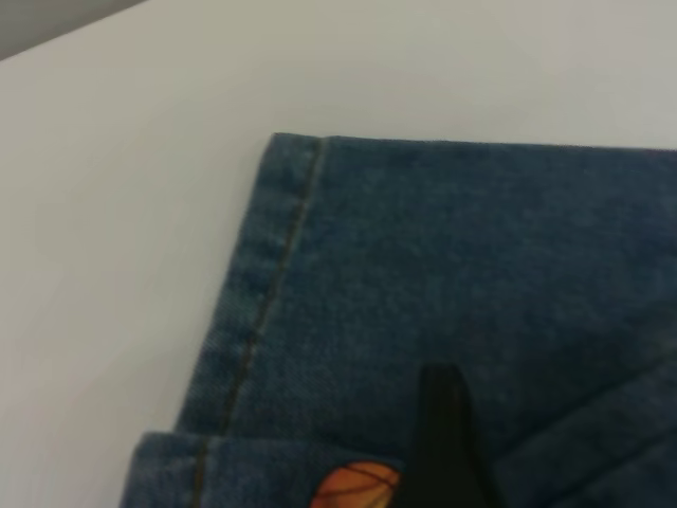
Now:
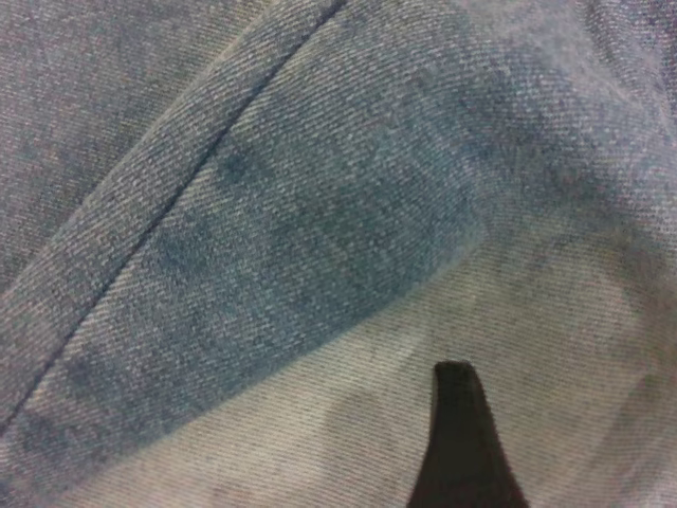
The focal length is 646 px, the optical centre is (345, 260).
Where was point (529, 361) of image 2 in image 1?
out of view
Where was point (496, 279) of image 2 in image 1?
out of view
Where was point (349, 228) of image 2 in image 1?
out of view
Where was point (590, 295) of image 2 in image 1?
out of view
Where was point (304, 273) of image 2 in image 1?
out of view
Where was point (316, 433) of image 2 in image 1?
out of view
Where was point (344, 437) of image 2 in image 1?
out of view
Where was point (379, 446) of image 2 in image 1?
out of view
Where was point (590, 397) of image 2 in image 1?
out of view
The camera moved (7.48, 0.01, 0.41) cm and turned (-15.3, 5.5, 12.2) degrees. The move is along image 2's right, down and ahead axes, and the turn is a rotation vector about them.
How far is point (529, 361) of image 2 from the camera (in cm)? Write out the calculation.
Match in image 1: out of view, so can't triangulate
Depth by eye ~ 13.2 cm
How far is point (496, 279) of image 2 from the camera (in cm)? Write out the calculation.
Match in image 1: out of view, so can't triangulate
Depth by eye ~ 13.4 cm
